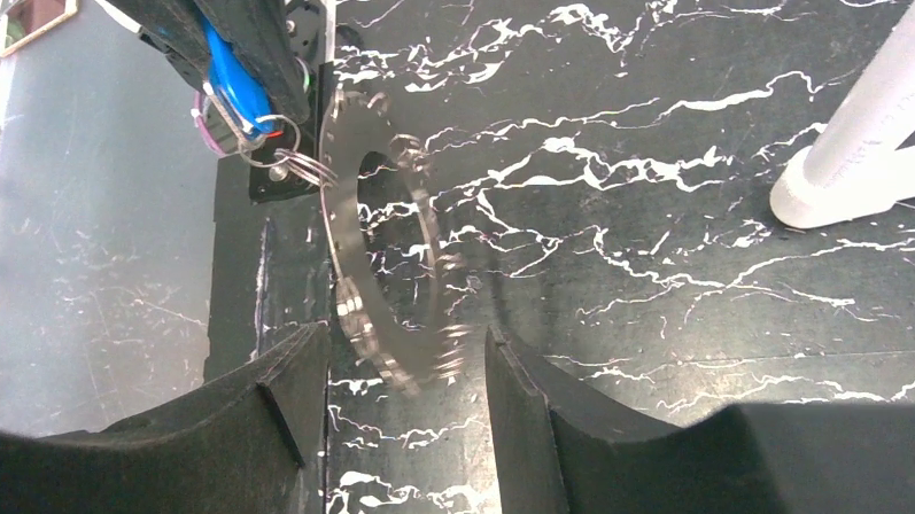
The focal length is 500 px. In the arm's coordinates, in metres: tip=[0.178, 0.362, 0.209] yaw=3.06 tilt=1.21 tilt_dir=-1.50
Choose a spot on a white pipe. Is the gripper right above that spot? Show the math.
White pipe: at (845, 179)
Spot straight below the gripper: (522, 386)
Offset right in the picture ≈ 0.163 m
Offset up in the picture ≈ 0.077 m
Picture right, in the arm's axes = (cos(yaw), sin(yaw)) = (cos(3.06), sin(3.06)) = (-0.997, 0.082)
Picture up, in the arm's axes = (-sin(yaw), cos(yaw)) = (-0.082, -0.997)
Move = offset right * picture right + offset up * picture up = 0.163 * (-0.997, 0.082) + 0.077 * (-0.082, -0.997) = (-0.169, -0.063) m
Target = tip + move = (0.178, 0.362) + (-0.169, -0.063) = (0.009, 0.299) m
Distance to move = sqrt((-0.169)^2 + (-0.063)^2) = 0.180 m
Lined up (within 0.02 m)? 0.180 >= 0.02, so no
